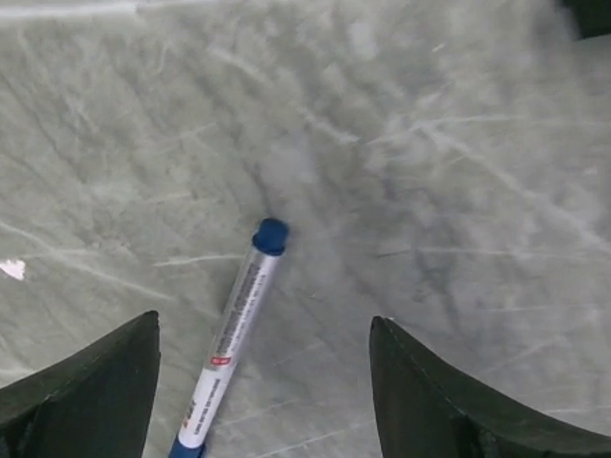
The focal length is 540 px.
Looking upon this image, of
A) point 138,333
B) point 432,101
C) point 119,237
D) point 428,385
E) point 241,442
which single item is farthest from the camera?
point 241,442

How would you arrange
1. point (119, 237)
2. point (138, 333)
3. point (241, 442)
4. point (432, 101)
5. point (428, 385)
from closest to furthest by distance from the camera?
point (428, 385), point (138, 333), point (432, 101), point (119, 237), point (241, 442)

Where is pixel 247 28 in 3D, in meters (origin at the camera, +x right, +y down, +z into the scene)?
(-0.015, -0.051, 0.140)

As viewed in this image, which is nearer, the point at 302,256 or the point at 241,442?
the point at 302,256

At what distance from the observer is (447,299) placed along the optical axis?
0.580ft

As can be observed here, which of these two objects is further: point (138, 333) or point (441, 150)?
point (441, 150)

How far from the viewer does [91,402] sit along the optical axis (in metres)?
0.095

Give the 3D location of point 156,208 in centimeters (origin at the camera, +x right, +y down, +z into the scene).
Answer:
(-4.6, -0.6, 16.5)

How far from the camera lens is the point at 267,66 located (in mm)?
144

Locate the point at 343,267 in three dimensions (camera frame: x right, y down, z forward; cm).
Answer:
(1.2, 1.2, 17.2)

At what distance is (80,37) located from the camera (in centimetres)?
14.2

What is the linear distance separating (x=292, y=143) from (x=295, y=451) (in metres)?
0.129

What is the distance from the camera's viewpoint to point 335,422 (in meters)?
0.206

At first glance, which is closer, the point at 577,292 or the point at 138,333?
the point at 138,333

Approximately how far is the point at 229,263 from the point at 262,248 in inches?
0.69

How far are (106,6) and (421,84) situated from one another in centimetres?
8.4

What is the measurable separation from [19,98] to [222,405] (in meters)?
0.127

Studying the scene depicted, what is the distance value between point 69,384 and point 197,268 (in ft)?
0.276

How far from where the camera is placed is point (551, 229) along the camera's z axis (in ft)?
0.538

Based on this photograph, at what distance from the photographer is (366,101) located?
14.8cm

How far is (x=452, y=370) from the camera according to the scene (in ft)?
0.343

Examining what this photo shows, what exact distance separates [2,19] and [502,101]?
0.134 m

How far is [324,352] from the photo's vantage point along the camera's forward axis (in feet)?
0.622
